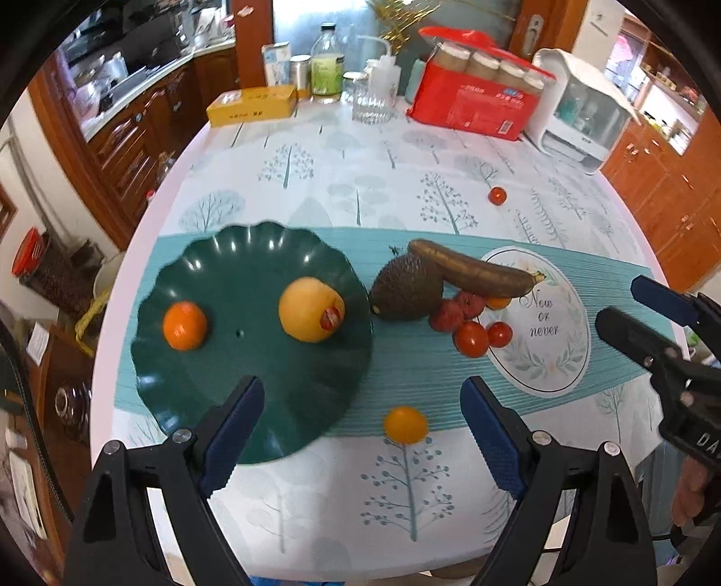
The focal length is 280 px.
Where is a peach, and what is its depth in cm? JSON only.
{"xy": [311, 308], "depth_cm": 21.5}
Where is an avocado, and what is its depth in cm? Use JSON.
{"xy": [405, 287], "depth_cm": 23.1}
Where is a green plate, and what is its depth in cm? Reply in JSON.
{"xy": [189, 396], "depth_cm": 20.9}
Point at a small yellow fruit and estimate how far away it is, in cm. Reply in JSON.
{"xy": [405, 425], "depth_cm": 20.5}
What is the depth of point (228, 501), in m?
0.179
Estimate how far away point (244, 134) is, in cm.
42.1
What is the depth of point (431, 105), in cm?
43.3
